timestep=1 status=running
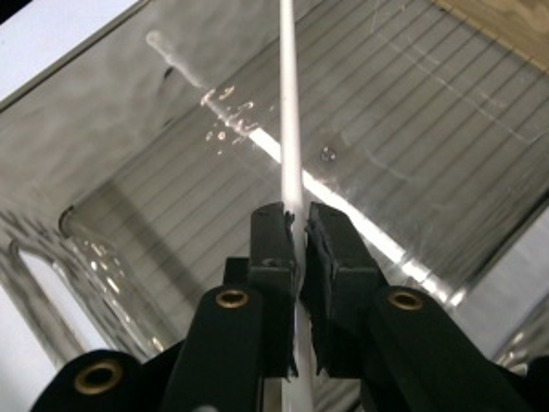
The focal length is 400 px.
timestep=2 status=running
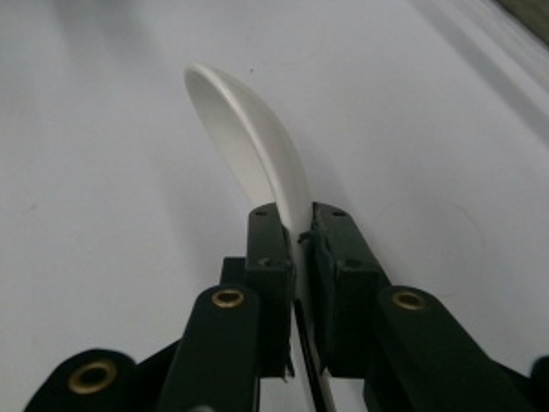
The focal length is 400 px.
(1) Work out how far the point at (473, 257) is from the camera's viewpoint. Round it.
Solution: 6 inches.
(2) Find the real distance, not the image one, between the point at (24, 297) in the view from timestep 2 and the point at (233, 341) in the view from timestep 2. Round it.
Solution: 5 inches.
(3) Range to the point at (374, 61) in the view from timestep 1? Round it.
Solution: 9 inches.
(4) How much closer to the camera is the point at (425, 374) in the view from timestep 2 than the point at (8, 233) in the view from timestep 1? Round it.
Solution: 4 inches.
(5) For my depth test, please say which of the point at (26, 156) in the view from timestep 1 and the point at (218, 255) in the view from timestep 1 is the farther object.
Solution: The point at (218, 255) in the view from timestep 1.
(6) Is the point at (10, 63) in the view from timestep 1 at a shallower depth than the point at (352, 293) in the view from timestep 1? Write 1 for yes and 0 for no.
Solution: 0
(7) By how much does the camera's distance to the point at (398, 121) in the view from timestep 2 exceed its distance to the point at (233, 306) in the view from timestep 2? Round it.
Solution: 4 inches.
